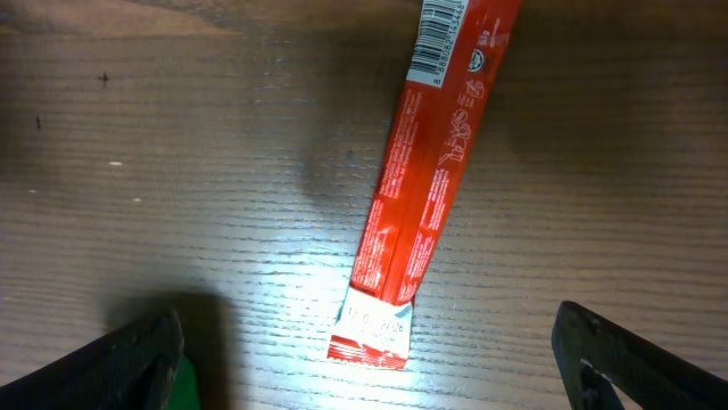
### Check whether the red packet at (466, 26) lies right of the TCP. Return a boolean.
true

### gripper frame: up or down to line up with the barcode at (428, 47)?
up

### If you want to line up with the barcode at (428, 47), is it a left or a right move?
right

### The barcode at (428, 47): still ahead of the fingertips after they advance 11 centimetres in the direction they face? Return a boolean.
false

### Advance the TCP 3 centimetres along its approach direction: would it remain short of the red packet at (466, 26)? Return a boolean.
true

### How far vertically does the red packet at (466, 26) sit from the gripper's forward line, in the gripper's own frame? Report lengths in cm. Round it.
up 7 centimetres

